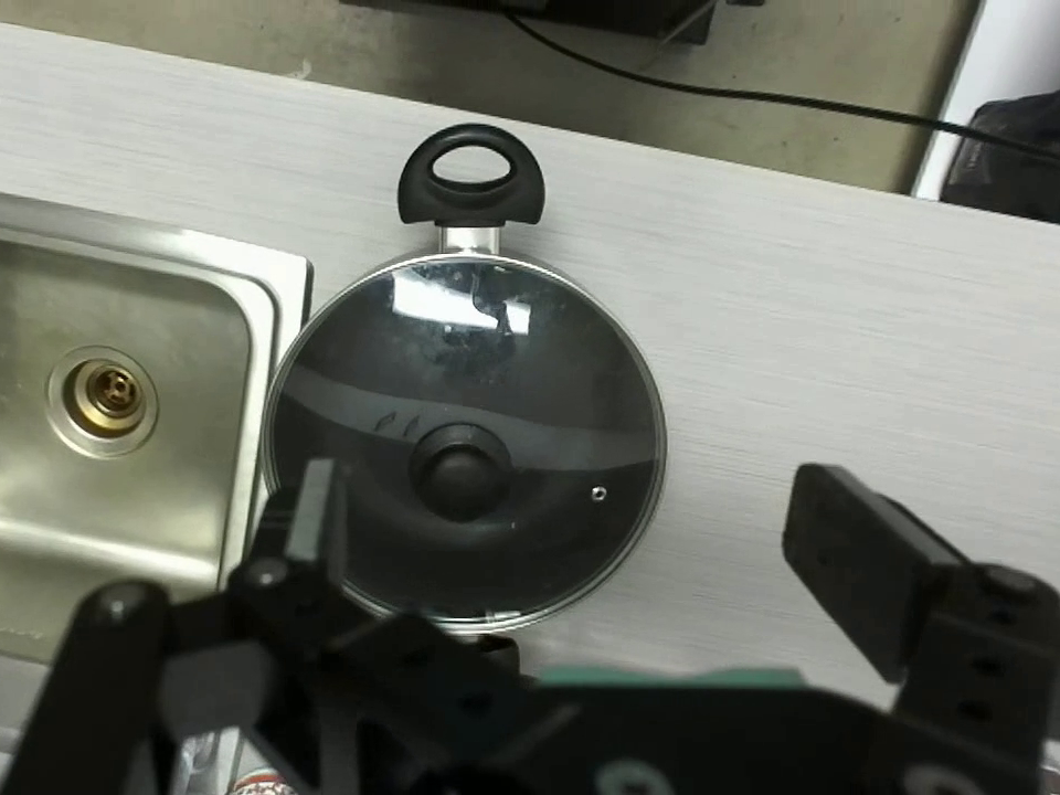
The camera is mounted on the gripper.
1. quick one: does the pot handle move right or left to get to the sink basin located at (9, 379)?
left
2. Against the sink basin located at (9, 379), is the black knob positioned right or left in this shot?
right
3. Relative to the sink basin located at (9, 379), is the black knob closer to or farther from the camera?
closer
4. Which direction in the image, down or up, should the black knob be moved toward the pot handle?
up
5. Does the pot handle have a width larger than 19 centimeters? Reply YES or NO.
NO
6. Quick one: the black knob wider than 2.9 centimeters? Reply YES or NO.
YES
